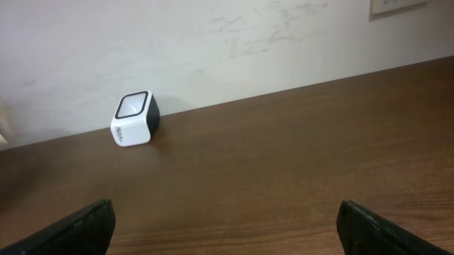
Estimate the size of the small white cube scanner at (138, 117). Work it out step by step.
Actual span ≈ 11.5 cm
Edges: (111, 123), (159, 113)
Span in the image = √((159 - 111)² + (123 - 113)²) = 49 px
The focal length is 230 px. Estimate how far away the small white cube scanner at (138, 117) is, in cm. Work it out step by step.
Depth = focal length × actual span / span in the image = 230 × 11.5 / 49 = 54.0 cm
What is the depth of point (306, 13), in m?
0.520
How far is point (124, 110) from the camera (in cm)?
54.8
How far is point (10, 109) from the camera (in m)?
0.651
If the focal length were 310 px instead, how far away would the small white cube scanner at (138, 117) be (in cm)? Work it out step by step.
Depth = focal length × actual span / span in the image = 310 × 11.5 / 49 = 72.8 cm
